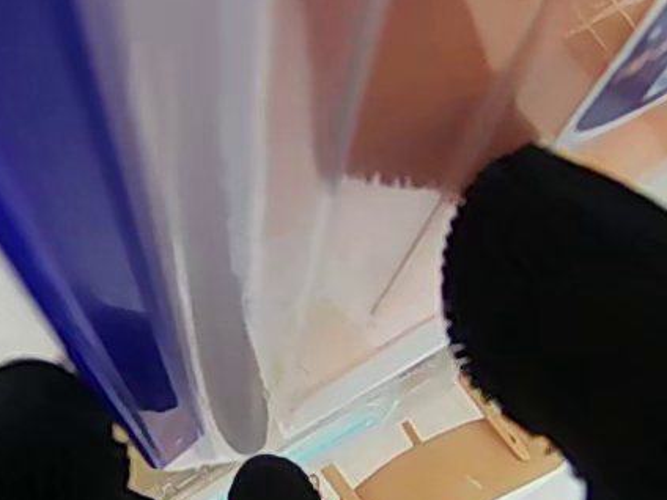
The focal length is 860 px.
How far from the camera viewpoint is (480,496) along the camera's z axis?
22.58 inches

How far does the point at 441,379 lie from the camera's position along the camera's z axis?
1.990 feet

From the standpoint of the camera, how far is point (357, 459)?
57.2 centimetres

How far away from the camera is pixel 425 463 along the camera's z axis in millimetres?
583
